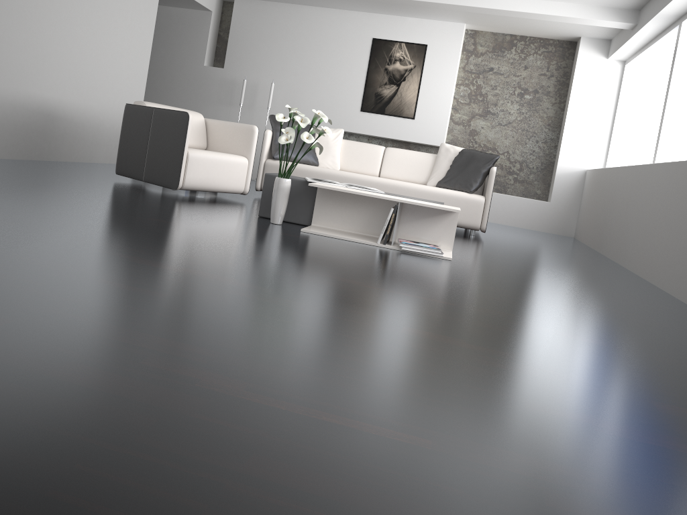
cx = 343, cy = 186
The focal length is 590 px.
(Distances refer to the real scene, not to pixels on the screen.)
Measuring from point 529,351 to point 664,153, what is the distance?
13.7 ft

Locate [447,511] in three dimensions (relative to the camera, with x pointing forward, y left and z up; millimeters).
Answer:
(917, -162, -505)

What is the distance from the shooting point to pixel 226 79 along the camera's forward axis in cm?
845

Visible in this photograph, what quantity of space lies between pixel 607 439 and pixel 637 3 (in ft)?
18.4

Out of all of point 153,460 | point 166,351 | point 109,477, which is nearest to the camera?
point 109,477

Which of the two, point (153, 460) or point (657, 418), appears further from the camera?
point (657, 418)

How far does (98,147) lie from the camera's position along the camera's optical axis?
649cm

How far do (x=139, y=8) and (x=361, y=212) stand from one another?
14.2ft

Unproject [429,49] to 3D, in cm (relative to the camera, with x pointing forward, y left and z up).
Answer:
(782, -113, 182)

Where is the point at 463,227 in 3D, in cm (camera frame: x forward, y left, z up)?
(543, -111, -38)

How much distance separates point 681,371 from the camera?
196 centimetres

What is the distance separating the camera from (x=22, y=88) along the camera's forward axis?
5295mm

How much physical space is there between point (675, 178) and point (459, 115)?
4126mm

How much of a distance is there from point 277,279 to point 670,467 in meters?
1.45

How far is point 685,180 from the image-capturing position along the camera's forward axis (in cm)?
386

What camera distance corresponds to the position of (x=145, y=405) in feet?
3.60

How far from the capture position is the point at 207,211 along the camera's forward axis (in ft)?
13.1

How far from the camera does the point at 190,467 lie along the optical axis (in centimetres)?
92

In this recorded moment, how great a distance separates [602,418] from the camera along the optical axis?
4.67ft

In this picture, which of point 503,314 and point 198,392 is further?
point 503,314

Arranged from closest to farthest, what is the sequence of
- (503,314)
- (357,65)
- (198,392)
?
1. (198,392)
2. (503,314)
3. (357,65)

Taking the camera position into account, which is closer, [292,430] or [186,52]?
[292,430]

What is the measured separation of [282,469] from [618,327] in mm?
1995
